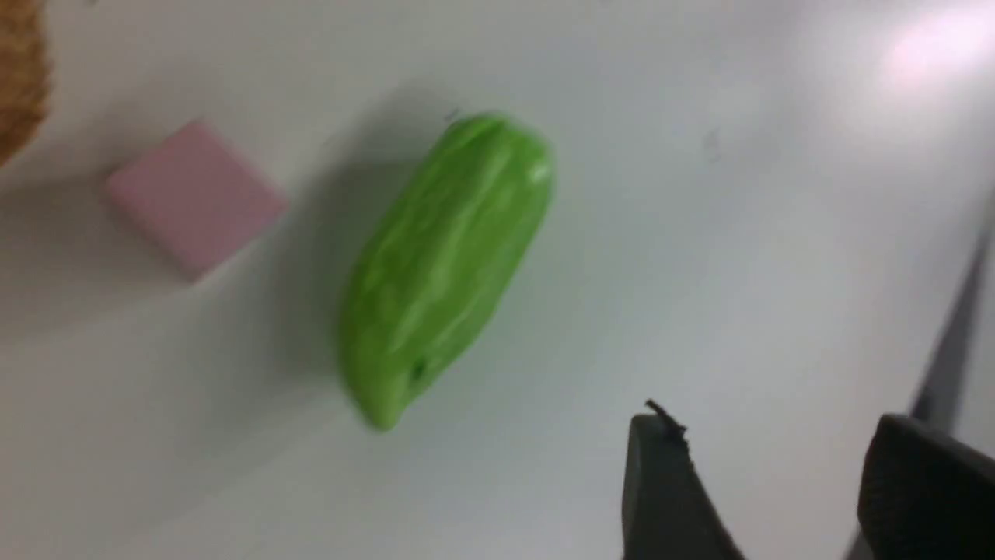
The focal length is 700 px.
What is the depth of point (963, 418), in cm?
45.1
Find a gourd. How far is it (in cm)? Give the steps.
Position in the image: (444, 260)
Endpoints: (353, 400), (525, 127)
Apparent size = sqrt((525 - 353)^2 + (400 - 127)^2) = 323 px
Real size: about 11.1 cm
Distance from the camera = focal length * real size / apparent size = 700 * 11.1 / 323 = 24.1 cm
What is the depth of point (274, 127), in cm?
25.2
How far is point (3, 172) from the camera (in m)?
0.21
